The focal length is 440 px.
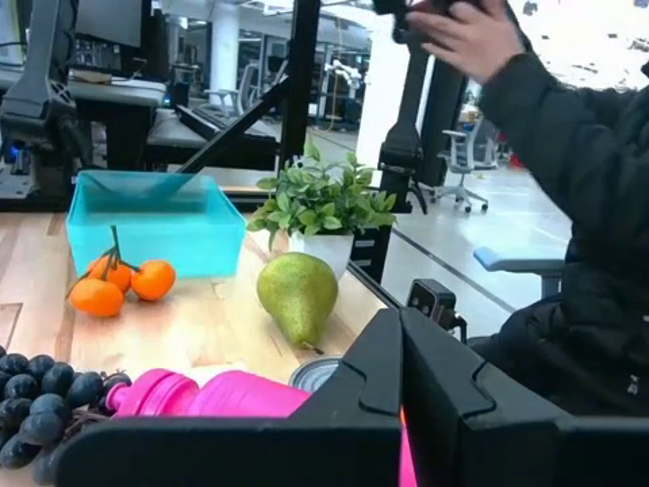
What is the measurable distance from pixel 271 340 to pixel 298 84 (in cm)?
47.5

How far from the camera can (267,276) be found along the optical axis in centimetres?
43.0

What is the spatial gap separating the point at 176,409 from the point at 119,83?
1.09 metres

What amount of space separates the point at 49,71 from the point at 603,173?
70.2 cm

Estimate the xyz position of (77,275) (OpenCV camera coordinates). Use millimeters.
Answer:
(-267, 35, 496)

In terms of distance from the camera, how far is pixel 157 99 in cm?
99.3

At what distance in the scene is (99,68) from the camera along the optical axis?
3.719ft

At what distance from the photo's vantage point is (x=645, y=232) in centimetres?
43.6

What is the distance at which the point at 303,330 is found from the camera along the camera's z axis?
0.40 metres

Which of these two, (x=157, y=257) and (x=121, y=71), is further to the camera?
(x=121, y=71)

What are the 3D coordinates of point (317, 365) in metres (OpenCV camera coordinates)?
(-0.005, 0.092, 0.329)

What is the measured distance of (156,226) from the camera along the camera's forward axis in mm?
481

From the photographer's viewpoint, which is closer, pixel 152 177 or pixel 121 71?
pixel 152 177

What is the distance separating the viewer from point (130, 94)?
0.99 meters

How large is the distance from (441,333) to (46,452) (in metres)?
0.28

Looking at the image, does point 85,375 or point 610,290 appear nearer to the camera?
point 85,375

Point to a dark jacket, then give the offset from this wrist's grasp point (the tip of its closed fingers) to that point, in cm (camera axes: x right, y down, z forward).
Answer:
(628,232), offset (30.6, -3.2, 33.3)

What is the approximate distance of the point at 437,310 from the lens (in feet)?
1.41
